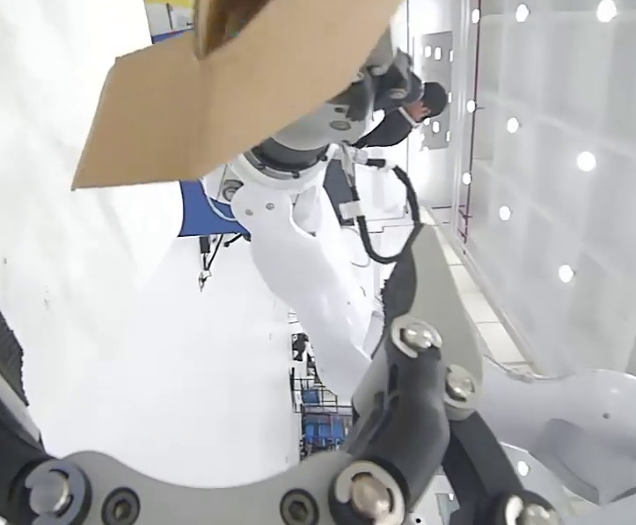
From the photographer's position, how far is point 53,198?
301 millimetres

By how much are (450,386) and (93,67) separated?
1.403ft

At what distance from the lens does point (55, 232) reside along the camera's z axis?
0.305 metres

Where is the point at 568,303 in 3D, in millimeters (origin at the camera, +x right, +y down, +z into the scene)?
(3397, 536, 6719)

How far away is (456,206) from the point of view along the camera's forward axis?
8263mm

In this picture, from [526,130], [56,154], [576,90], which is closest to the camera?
[56,154]

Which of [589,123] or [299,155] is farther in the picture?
[589,123]

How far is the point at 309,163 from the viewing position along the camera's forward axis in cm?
29.8

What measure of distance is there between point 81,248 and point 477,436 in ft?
1.140

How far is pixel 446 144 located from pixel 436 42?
172.7cm

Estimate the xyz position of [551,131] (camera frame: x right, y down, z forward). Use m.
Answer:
(3.167, -1.809, 6.407)

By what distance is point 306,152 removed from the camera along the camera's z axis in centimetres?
28.1

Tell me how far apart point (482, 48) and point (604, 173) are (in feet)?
9.323

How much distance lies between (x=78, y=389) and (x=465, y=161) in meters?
8.245

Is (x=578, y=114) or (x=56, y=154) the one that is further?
(x=578, y=114)

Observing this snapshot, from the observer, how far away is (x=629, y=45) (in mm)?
5134

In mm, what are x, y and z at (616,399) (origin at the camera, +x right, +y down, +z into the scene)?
(310, 142, 522)

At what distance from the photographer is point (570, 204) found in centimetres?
637.4

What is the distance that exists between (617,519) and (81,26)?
629 millimetres

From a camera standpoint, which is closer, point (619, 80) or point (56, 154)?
point (56, 154)

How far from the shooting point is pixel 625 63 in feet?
17.173

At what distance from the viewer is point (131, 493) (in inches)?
2.40

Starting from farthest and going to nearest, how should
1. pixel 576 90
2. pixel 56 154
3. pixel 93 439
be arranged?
1. pixel 576 90
2. pixel 93 439
3. pixel 56 154
